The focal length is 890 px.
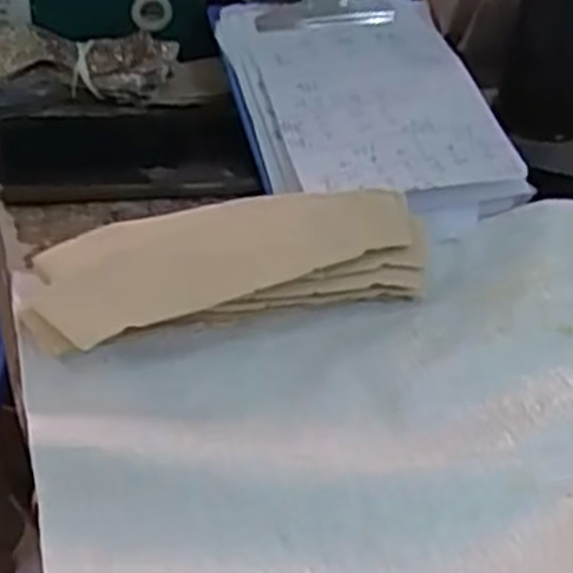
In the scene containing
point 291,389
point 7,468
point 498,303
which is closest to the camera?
point 291,389

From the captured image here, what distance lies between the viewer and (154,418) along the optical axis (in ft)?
1.261

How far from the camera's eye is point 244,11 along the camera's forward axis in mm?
598

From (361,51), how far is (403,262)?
19.4 cm

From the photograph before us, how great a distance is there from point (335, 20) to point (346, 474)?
13.81 inches

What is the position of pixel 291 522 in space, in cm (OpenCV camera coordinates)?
(0.2, 9.4, 35.0)

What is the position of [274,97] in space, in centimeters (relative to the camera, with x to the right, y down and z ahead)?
(-0.7, -11.3, 55.3)

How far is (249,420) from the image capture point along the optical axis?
1.280 ft

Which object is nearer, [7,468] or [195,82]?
[195,82]

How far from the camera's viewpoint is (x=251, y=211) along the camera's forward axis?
456mm

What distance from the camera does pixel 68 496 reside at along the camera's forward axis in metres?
0.338

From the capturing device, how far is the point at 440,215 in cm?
50.1

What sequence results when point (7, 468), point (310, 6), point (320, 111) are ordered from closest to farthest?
point (320, 111) < point (310, 6) < point (7, 468)

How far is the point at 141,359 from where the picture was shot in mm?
414

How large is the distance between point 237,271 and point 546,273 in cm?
17.2

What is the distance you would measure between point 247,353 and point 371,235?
8.9 cm

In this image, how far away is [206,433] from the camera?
380 mm

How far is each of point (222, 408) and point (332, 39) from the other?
11.73 inches

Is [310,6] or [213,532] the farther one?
[310,6]

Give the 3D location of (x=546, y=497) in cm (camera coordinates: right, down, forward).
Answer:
(11.2, 9.1, 37.3)

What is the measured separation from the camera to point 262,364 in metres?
0.419

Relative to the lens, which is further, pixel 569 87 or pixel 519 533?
pixel 569 87

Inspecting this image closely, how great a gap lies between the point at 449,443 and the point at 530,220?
0.571 ft
